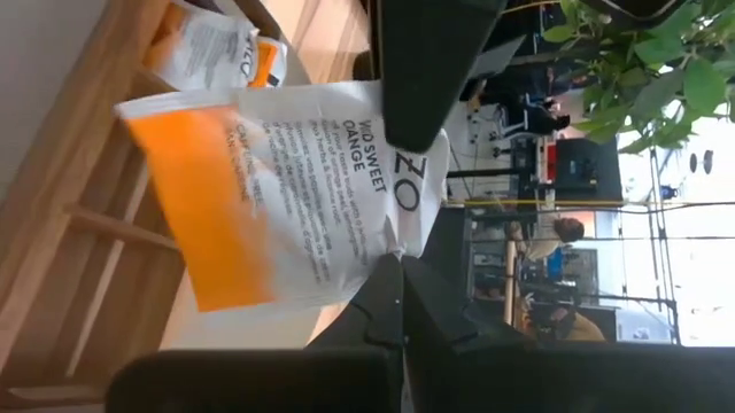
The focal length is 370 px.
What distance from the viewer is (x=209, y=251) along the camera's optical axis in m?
0.101

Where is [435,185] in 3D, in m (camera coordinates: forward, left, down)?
(0.105, -0.020, -0.007)

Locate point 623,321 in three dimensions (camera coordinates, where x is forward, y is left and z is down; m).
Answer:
(2.934, -2.059, 0.904)

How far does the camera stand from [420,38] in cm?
8.6

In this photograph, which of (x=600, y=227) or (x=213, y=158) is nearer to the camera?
(x=213, y=158)

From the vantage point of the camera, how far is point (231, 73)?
20.0cm

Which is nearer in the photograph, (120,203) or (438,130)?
(438,130)

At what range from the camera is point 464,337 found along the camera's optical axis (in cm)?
6.1

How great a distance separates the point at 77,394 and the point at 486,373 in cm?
20.5

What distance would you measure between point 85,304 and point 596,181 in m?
3.293

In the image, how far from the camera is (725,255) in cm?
286.0

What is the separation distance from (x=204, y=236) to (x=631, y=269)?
3707 millimetres

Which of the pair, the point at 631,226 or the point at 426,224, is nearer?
the point at 426,224

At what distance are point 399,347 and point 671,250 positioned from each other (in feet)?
12.581

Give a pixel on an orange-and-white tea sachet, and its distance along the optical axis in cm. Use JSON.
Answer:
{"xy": [276, 196], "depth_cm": 9.9}

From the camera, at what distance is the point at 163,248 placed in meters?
0.209

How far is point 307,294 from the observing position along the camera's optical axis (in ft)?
0.349

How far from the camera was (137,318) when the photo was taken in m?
0.201
